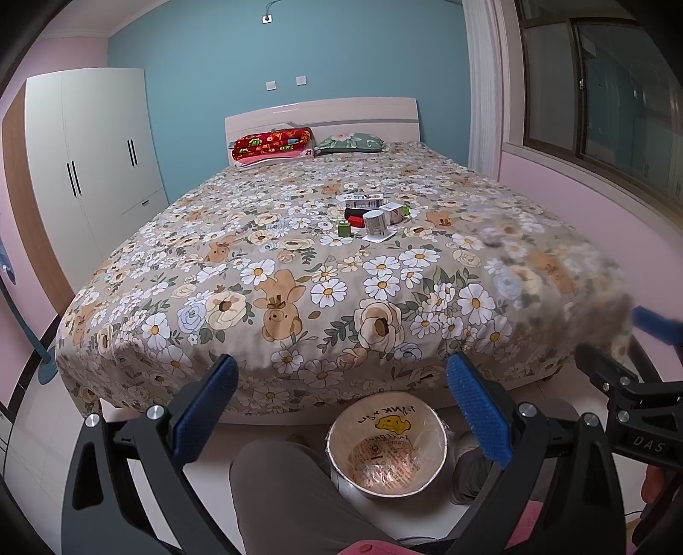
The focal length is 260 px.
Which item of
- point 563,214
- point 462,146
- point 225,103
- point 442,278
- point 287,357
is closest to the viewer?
point 287,357

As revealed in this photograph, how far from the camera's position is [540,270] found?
1.540 feet

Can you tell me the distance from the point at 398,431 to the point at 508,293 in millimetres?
466

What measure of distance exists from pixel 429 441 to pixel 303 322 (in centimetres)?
41.3

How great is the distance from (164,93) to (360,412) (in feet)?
10.10

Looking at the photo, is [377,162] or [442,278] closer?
[442,278]

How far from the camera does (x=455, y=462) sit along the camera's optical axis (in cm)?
59.5

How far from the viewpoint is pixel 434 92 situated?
71.99 inches

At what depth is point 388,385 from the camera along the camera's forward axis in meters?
0.49

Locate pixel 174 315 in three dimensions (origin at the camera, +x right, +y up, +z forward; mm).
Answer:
(-321, -58, 417)

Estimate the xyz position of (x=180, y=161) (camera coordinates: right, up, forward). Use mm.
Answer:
(-1698, 1272, 2095)

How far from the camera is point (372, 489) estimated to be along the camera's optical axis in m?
0.57

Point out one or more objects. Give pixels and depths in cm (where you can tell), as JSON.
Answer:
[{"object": "plastic bag", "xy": [386, 444], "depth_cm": 67.0}, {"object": "green cube", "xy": [344, 230], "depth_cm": 64.4}, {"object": "white wardrobe", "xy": [93, 162]}, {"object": "bed", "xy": [299, 273], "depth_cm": 51.2}]

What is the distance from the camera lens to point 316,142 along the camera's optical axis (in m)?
2.08

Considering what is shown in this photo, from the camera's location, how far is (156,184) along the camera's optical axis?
6.813 ft

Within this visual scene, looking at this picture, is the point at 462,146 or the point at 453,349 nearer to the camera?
the point at 453,349

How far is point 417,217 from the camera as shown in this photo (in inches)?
28.14

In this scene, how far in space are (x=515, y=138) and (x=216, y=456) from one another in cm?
273.4
